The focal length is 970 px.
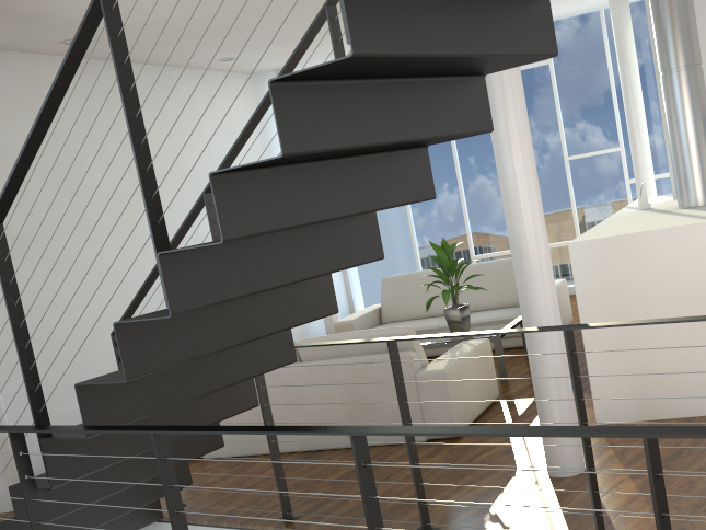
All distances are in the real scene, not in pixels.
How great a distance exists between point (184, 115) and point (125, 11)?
2.08 meters

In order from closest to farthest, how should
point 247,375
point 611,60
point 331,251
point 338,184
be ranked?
point 338,184
point 331,251
point 247,375
point 611,60

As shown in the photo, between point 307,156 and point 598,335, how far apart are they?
238 cm

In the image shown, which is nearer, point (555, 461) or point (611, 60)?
point (555, 461)

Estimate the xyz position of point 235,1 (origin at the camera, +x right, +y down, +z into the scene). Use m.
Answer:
(-0.65, -1.47, 5.58)

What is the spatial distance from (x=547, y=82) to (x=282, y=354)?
581 cm

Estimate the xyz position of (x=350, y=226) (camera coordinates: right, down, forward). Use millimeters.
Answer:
(-6, -123, 3109)

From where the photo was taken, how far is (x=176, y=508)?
2595mm

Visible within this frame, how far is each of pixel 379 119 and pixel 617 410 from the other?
7.82 ft

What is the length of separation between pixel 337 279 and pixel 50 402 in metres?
4.14

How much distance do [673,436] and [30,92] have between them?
5.12 metres

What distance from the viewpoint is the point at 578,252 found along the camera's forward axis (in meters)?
4.28

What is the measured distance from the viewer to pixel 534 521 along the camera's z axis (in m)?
3.30

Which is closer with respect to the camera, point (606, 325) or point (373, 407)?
point (606, 325)

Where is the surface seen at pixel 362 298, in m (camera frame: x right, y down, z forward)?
(0.10, 0.33, 9.59)

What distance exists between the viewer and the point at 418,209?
9.25 meters

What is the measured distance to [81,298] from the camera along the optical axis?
605cm

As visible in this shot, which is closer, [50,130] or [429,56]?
[429,56]

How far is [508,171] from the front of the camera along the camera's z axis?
3638 millimetres

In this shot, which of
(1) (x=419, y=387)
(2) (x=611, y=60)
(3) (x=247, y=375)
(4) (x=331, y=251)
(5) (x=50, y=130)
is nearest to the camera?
(4) (x=331, y=251)

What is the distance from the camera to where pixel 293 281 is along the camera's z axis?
2.89 m

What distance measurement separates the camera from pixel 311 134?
226 centimetres

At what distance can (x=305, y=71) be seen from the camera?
2.12m
